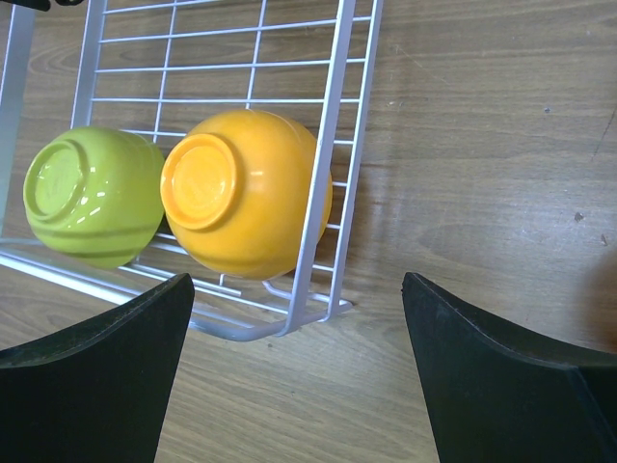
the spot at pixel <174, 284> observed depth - 0.13 m
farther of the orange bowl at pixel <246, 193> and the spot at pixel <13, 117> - the spot at pixel <13, 117>
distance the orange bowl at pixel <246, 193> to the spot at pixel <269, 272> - 0.06 m
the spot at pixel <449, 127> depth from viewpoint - 0.25 m
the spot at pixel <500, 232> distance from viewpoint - 0.24 m
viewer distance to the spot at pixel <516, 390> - 0.07 m
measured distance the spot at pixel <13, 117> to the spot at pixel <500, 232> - 0.36 m
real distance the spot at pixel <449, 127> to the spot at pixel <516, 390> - 0.22 m
